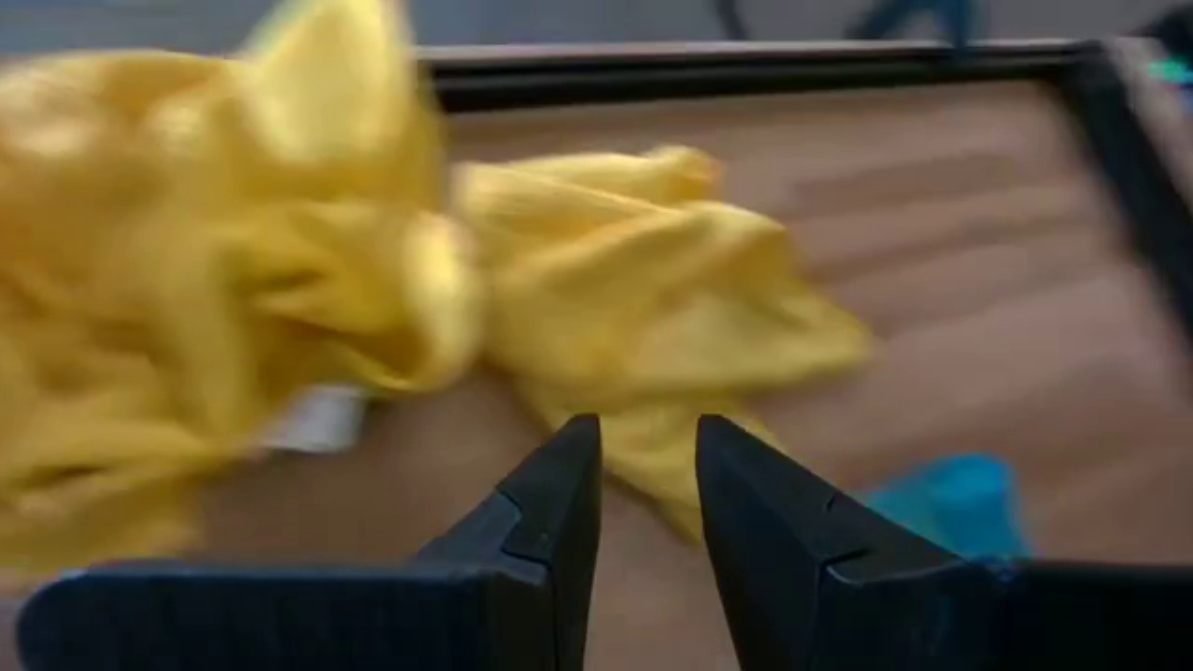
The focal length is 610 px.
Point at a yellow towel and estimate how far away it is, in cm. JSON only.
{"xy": [660, 317], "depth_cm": 30.7}
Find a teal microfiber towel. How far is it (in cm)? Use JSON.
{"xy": [955, 500], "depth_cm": 34.4}
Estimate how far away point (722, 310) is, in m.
0.323
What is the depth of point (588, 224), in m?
0.303
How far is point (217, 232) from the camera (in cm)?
17.7
